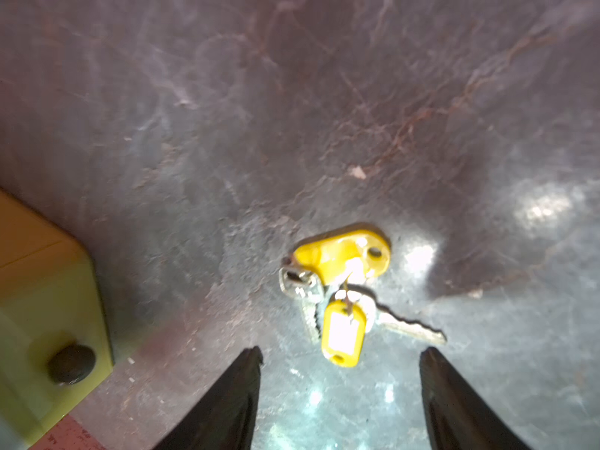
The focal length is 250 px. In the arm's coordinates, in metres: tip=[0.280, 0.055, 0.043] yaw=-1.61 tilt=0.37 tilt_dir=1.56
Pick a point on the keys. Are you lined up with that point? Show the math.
Keys: at (341, 303)
Going straight down, the gripper lands at: (361, 303)
Error right in the image ≈ -0.010 m
Error up in the image ≈ -0.001 m
Image right, in the arm's axes = (cos(yaw), sin(yaw)) = (cos(-1.61), sin(-1.61)) = (-0.039, -0.999)
Image up, in the arm's axes = (-sin(yaw), cos(yaw)) = (0.999, -0.039)
Move = error right * image right + error up * image up = -0.010 * (-0.039, -0.999) + (-0.001) * (0.999, -0.039) = (-0.001, 0.010) m
New position = tip + move = (0.280, 0.055) + (-0.001, 0.010) = (0.279, 0.065) m
Distance to move = sqrt((-0.001)^2 + 0.010^2) = 0.010 m
Lined up (within 0.02 m)? 0.010 < 0.02, so yes
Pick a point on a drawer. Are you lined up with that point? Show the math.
Drawer: at (39, 273)
Going straight down, the gripper lands at: (361, 303)
Error right in the image ≈ -0.214 m
Error up in the image ≈ -0.019 m, ignoring height (the point only appears above the landing spot because of the viewpoint)
Image right, in the arm's axes = (cos(yaw), sin(yaw)) = (cos(-1.61), sin(-1.61)) = (-0.039, -0.999)
Image up, in the arm's axes = (-sin(yaw), cos(yaw)) = (0.999, -0.039)
Move = error right * image right + error up * image up = -0.214 * (-0.039, -0.999) + (-0.019) * (0.999, -0.039) = (-0.011, 0.215) m
New position = tip + move = (0.280, 0.055) + (-0.011, 0.215) = (0.269, 0.270) m
Distance to move = sqrt((-0.011)^2 + 0.215^2) = 0.215 m
Lined up (within 0.02 m)? 0.215 >= 0.02, so no
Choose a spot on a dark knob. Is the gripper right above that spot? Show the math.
Dark knob: at (71, 364)
Going straight down, the gripper lands at: (361, 303)
Error right in the image ≈ -0.230 m
Error up in the image ≈ -0.106 m
Image right, in the arm's axes = (cos(yaw), sin(yaw)) = (cos(-1.61), sin(-1.61)) = (-0.039, -0.999)
Image up, in the arm's axes = (-sin(yaw), cos(yaw)) = (0.999, -0.039)
Move = error right * image right + error up * image up = -0.230 * (-0.039, -0.999) + (-0.106) * (0.999, -0.039) = (-0.097, 0.234) m
New position = tip + move = (0.280, 0.055) + (-0.097, 0.234) = (0.183, 0.289) m
Distance to move = sqrt((-0.097)^2 + 0.234^2) = 0.253 m
Lined up (within 0.02 m)? 0.253 >= 0.02, so no
